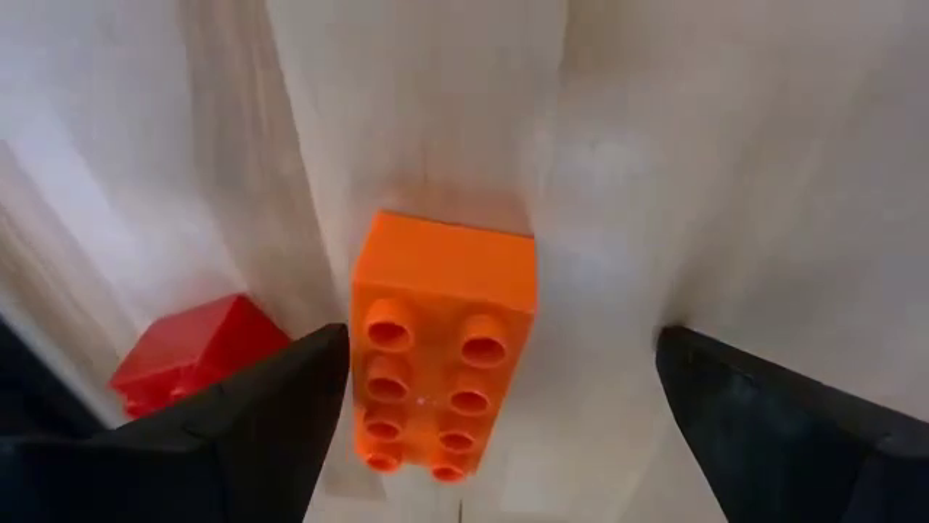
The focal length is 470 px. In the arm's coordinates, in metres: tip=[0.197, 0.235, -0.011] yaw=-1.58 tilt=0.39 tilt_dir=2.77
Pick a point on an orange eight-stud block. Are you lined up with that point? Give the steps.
Orange eight-stud block: pixel (443, 342)
Spot straight below the gripper: (511, 347)
Error right in the image ≈ -0.010 m
Error up in the image ≈ 0.025 m
Image right, in the arm's axes = (cos(yaw), sin(yaw)) = (cos(-1.58), sin(-1.58)) = (-0.009, -1.000)
Image up, in the arm's axes = (-sin(yaw), cos(yaw)) = (1.000, -0.009)
Move = error right × image right + error up × image up = -0.010 × (-0.009, -1.000) + 0.025 × (1.000, -0.009) = (0.025, 0.010) m
Goal = tip + move = (0.197, 0.235) + (0.025, 0.010) = (0.222, 0.245) m
Distance to move = √(0.025² + 0.010²) = 0.027 m
Lined up (within 0.02 m)? 0.027 ≥ 0.02, so no
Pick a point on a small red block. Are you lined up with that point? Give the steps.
Small red block: pixel (196, 356)
Spot straight below the gripper: (511, 347)
Error right in the image ≈ -0.060 m
Error up in the image ≈ 0.013 m
Image right, in the arm's axes = (cos(yaw), sin(yaw)) = (cos(-1.58), sin(-1.58)) = (-0.009, -1.000)
Image up, in the arm's axes = (-sin(yaw), cos(yaw)) = (1.000, -0.009)
Move = error right × image right + error up × image up = -0.060 × (-0.009, -1.000) + 0.013 × (1.000, -0.009) = (0.014, 0.060) m
Goal = tip + move = (0.197, 0.235) + (0.014, 0.060) = (0.211, 0.295) m
Distance to move = √(0.014² + 0.060²) = 0.062 m
Lined up (within 0.02 m)? 0.062 ≥ 0.02, so no
